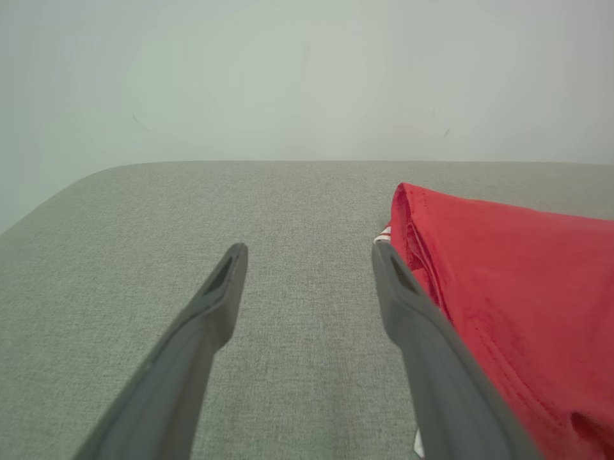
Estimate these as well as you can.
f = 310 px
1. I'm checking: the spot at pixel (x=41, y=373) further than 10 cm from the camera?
Yes
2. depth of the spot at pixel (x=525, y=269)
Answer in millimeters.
199 mm
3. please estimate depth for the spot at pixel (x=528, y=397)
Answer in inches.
5.1 in
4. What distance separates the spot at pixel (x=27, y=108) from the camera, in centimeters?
57.7 cm
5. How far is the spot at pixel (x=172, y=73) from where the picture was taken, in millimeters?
552 mm
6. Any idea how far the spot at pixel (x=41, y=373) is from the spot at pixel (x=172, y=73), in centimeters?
52.7 cm
